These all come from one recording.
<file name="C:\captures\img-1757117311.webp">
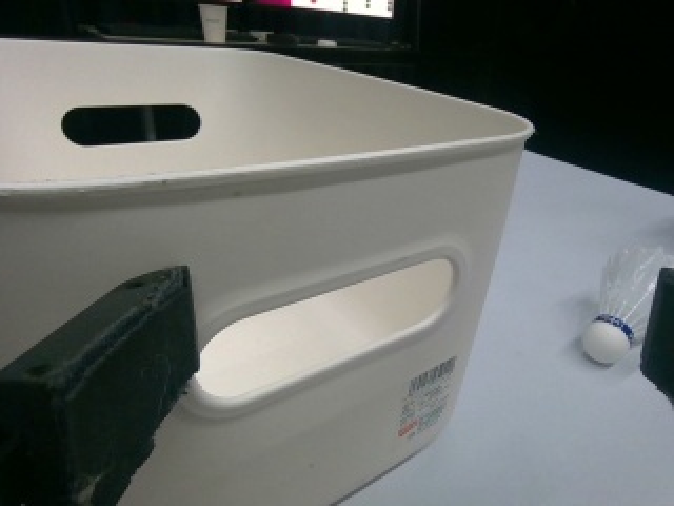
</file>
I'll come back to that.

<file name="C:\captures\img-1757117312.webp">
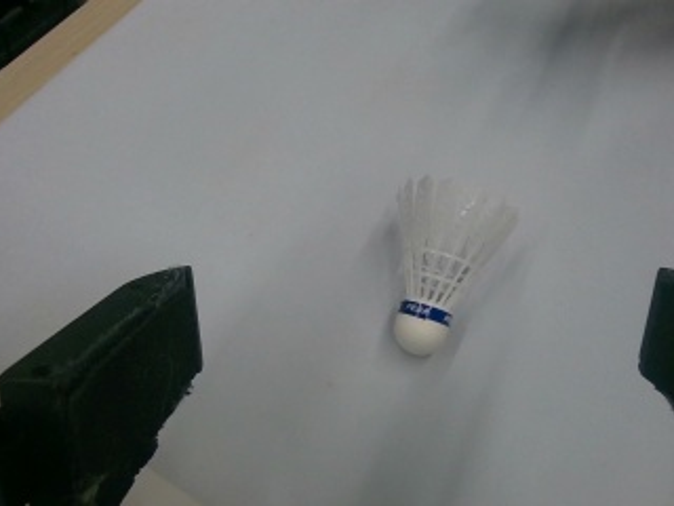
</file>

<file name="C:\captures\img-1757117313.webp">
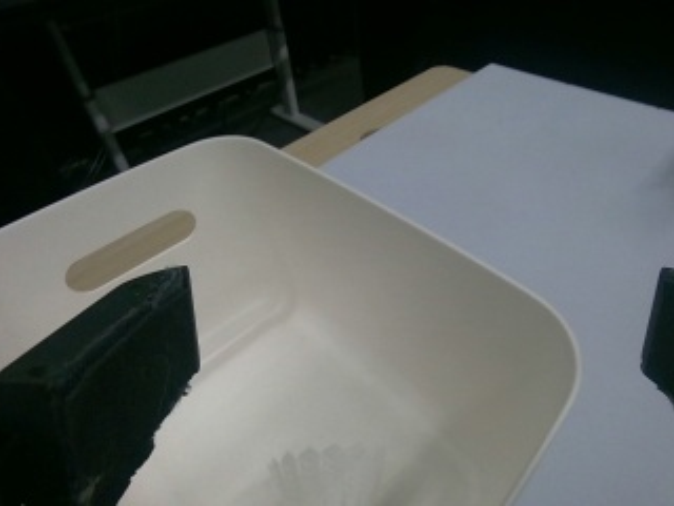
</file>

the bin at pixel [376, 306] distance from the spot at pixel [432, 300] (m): 0.059
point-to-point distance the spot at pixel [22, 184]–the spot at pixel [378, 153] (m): 1.141
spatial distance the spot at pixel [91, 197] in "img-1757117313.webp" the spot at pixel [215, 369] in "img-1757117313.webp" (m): 0.148
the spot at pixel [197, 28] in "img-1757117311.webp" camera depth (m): 1.545
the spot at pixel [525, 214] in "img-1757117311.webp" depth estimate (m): 0.493
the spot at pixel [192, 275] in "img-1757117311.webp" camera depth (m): 0.098
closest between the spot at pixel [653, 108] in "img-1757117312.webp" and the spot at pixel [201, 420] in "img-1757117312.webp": spot at pixel [201, 420] in "img-1757117312.webp"
